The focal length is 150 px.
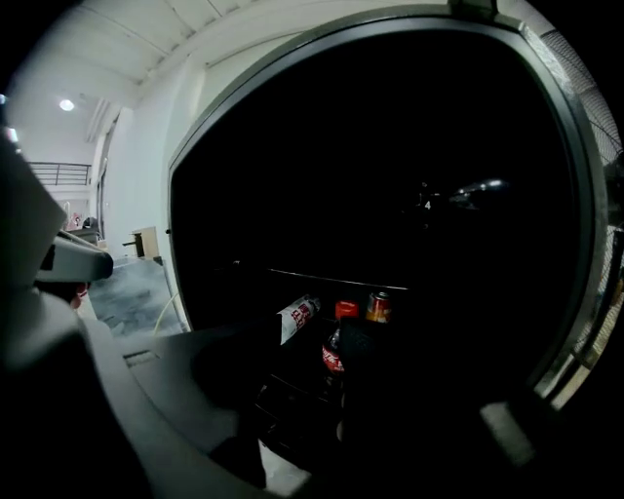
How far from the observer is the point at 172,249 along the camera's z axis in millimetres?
164

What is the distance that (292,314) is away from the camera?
32.3 centimetres

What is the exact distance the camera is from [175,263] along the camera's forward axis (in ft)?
0.546

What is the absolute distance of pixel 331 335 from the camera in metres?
0.180

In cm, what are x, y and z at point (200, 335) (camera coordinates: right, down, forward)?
(-4.8, 4.1, 5.0)

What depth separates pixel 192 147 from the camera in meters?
0.104

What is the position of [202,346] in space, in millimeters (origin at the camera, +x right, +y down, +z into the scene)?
(-41, 39, 42)

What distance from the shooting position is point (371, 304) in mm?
292

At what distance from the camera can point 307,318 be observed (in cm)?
35.6

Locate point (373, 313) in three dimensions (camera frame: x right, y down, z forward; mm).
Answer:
(139, 150, 286)

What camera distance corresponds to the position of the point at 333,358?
0.157m

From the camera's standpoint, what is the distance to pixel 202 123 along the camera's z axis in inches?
3.60
